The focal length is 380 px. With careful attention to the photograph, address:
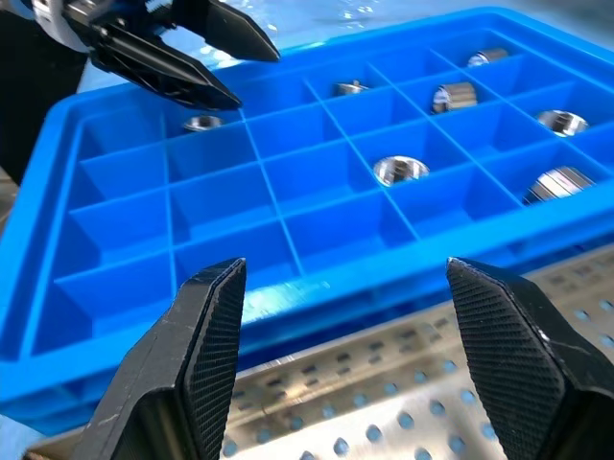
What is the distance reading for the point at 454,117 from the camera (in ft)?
0.75

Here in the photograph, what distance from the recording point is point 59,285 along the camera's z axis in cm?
15.7

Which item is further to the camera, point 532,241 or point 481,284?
point 532,241

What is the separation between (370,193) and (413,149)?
68mm

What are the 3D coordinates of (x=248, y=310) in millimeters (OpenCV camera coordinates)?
(-18, 26, 126)

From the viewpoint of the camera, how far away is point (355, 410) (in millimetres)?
155

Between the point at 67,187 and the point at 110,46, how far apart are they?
2.98 inches

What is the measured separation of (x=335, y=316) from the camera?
0.453ft

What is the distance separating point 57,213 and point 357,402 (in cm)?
16.6

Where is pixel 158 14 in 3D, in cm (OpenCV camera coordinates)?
(-8.4, -12.7, 21.6)

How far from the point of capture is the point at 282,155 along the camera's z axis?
0.698 feet

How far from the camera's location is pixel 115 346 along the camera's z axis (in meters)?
0.12

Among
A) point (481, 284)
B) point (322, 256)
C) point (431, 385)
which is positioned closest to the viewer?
point (481, 284)

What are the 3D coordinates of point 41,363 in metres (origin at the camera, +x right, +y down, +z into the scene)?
(-0.084, 0.042, 0.120)

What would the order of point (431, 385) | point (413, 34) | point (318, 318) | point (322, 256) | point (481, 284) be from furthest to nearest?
point (413, 34) > point (322, 256) > point (431, 385) > point (318, 318) > point (481, 284)

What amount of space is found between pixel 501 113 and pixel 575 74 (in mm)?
57

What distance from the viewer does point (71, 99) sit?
0.25 metres

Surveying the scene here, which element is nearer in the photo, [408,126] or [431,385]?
[431,385]

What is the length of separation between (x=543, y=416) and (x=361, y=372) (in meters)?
0.10

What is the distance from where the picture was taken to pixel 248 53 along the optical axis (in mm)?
231

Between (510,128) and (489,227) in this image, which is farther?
(510,128)

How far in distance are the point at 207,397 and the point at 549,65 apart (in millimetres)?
301

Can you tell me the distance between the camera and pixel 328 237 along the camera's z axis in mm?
196
